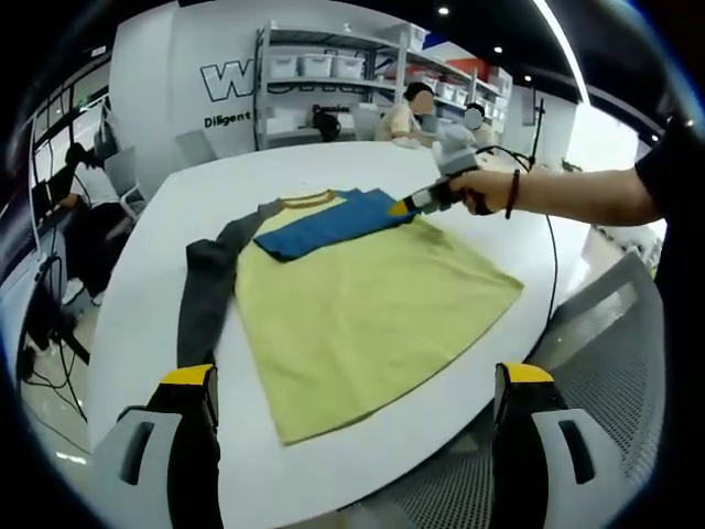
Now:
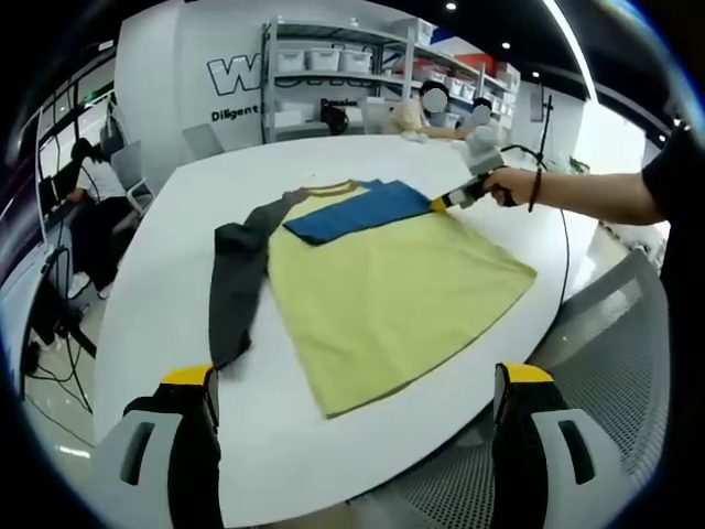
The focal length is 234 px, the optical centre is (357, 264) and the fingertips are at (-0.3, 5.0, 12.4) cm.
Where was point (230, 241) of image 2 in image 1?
[201, 258]
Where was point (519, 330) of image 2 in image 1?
[503, 345]
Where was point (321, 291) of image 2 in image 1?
[290, 309]
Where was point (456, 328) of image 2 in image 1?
[431, 350]
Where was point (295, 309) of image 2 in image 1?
[260, 330]
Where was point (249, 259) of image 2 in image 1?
[219, 277]
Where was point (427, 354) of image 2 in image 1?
[395, 380]
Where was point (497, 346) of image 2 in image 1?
[478, 364]
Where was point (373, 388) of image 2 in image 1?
[334, 416]
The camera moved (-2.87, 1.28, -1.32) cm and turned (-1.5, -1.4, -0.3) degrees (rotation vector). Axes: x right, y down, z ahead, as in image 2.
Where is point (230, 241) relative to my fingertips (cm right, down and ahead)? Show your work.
Match in image 1: (201, 258)
Lens distortion: too large to triangulate
Depth ≈ 29.7 cm
Right of the camera ≈ -18.1 cm
Down from the camera ≈ -3.2 cm
Offset = (right, down, depth) - fingertips = (-18.1, -3.2, 29.7) - (-0.3, 5.0, 12.4) = (-17.8, -8.2, 17.3) cm
If I closed now, would that point be between the fingertips? no
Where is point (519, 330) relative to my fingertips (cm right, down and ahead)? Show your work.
Match in image 1: (503, 345)
Lens distortion: too large to triangulate
Depth ≈ 22.8 cm
Right of the camera ≈ 19.7 cm
Down from the camera ≈ 8.0 cm
Offset = (right, down, depth) - fingertips = (19.7, 8.0, 22.8) - (-0.3, 5.0, 12.4) = (20.0, 3.0, 10.4) cm
If I closed now, would that point be between the fingertips? no
